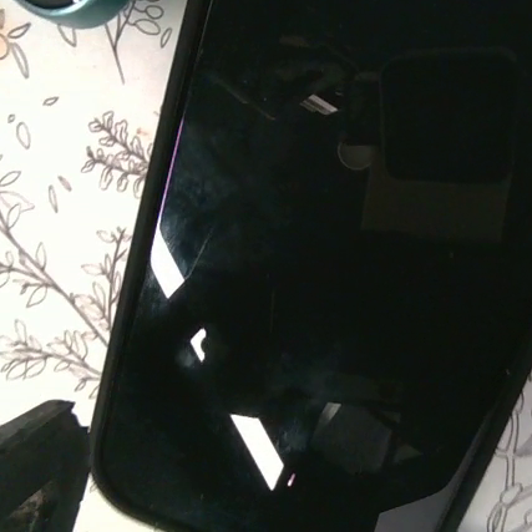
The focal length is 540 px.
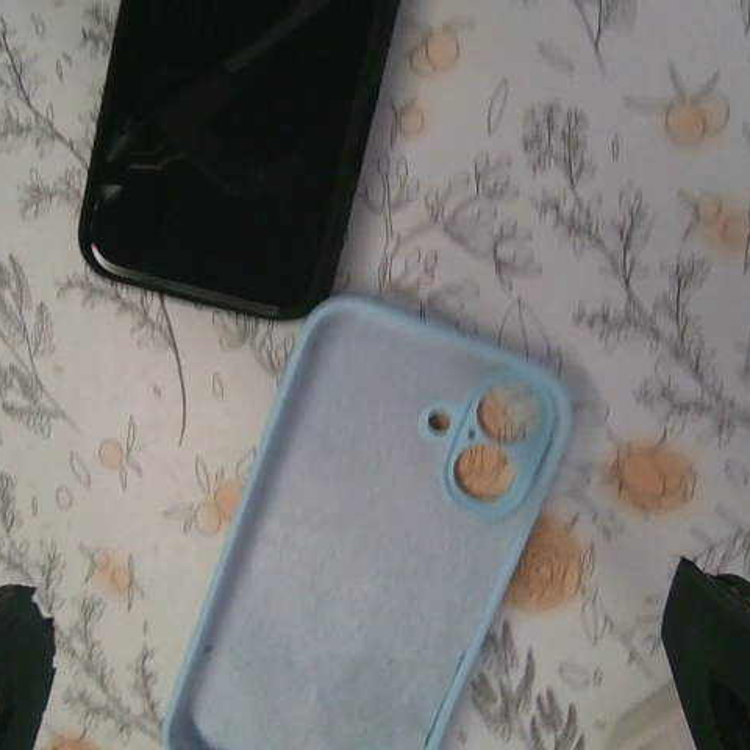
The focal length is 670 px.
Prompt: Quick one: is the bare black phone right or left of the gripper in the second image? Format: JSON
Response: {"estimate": "left"}

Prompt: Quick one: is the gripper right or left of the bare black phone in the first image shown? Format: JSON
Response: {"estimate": "left"}

